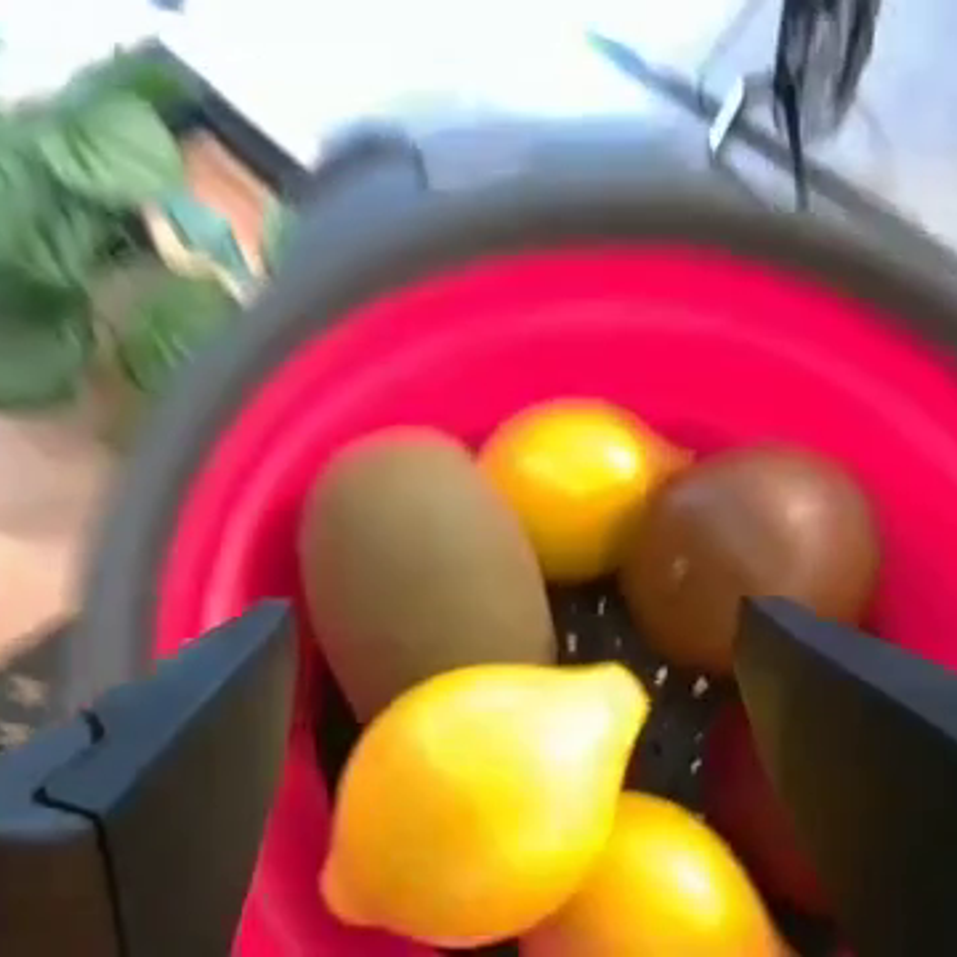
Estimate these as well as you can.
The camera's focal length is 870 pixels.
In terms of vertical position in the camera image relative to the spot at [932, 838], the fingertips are further up.
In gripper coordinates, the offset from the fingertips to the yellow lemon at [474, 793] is 0.007 m to the left, 0.038 m down and 0.014 m forward.
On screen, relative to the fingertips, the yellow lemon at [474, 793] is lower.
